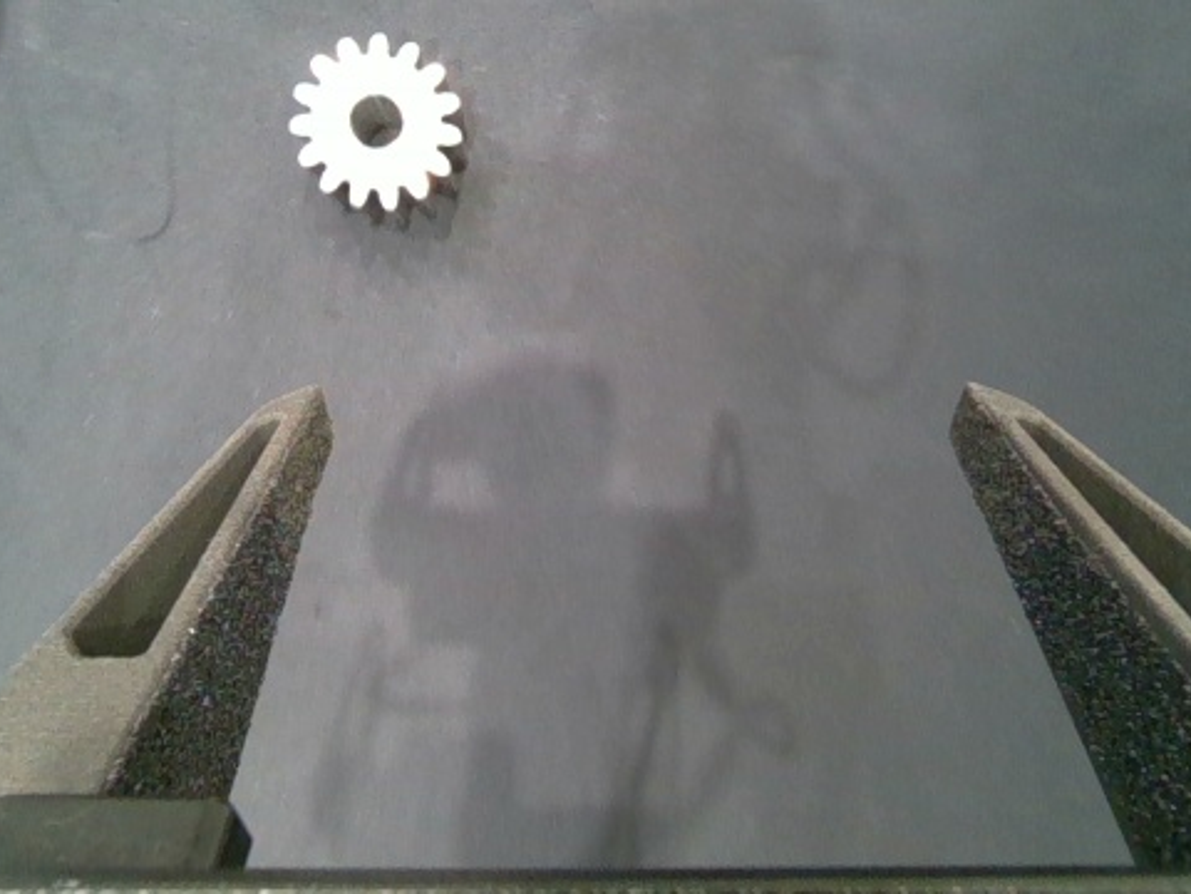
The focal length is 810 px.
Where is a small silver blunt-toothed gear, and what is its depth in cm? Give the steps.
Location: (375, 127)
Edge pixels: (291, 122), (447, 122)
Apparent size = 447 - 291 = 156 px
Actual size ≈ 4.5 cm
Distance = focal length · actual size / apparent size = 810 · 4.5 / 156 = 23.4 cm
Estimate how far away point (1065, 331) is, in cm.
28.7
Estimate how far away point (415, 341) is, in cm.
27.4
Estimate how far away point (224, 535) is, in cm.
9.2
